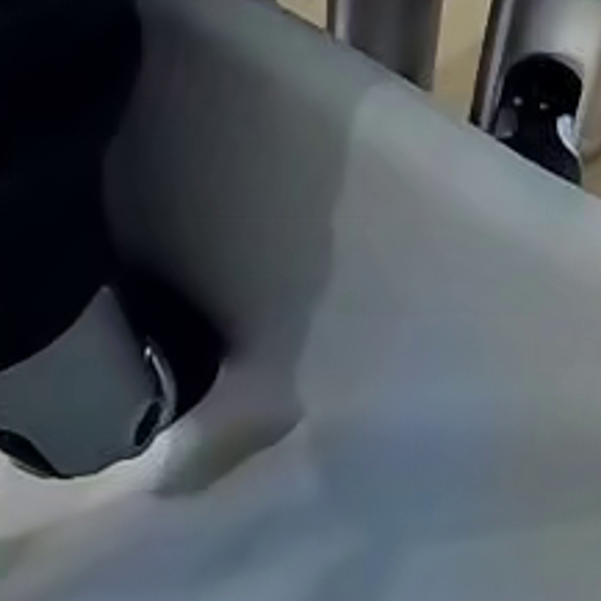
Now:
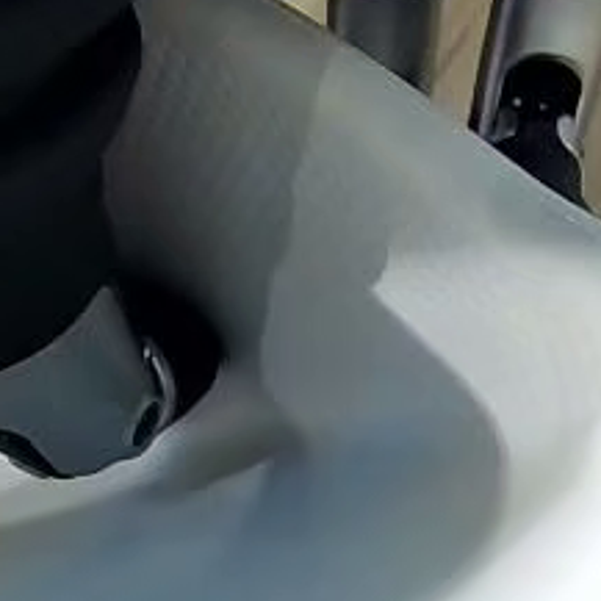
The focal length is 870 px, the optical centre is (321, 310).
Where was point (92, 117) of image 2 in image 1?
on the gripper
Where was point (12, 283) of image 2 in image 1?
on the gripper
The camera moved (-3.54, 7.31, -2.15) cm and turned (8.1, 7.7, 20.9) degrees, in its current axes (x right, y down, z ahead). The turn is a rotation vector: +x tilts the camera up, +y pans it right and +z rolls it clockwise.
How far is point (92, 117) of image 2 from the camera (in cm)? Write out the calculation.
Same point in image 1: it moves with the camera, so can't triangulate
Depth by eye ≈ 6.8 cm
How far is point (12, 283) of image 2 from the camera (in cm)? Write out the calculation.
Same point in image 1: it moves with the camera, so can't triangulate
Depth by eye ≈ 7.4 cm
